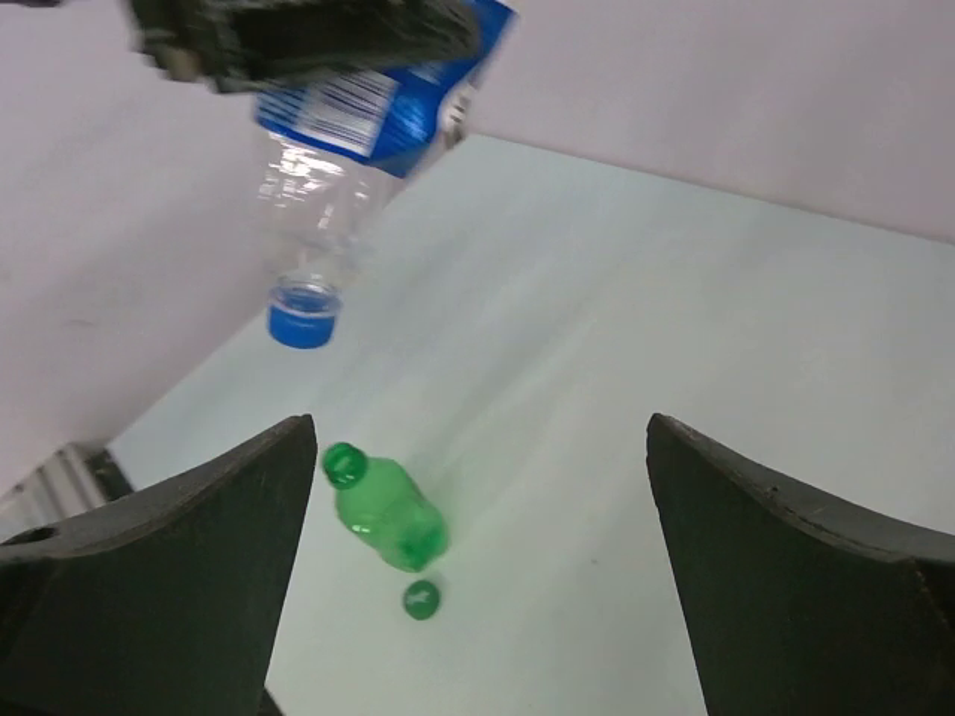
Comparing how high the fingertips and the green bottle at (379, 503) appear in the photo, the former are higher.
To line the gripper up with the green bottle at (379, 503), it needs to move 7.5 cm left.
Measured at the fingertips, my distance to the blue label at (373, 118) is 11.9 cm.
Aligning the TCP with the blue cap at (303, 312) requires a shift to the left.
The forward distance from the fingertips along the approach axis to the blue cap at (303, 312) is 9.4 cm.
